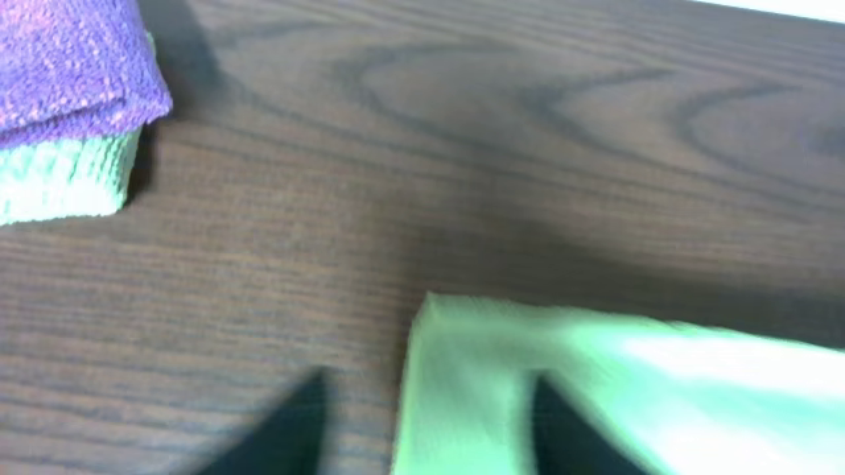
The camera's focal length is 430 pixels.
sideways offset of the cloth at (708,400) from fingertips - 5 inches right.
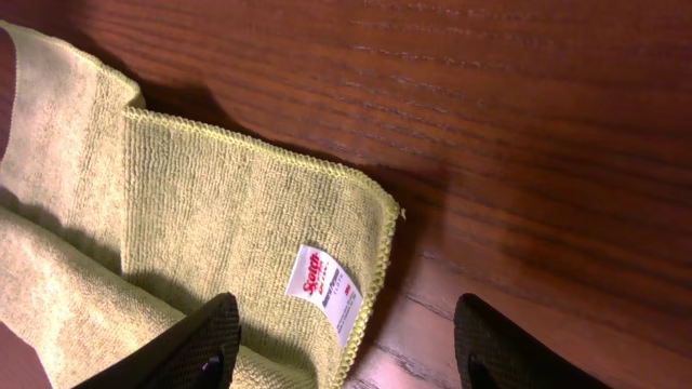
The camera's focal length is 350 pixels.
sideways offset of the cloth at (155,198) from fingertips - 4 inches left.
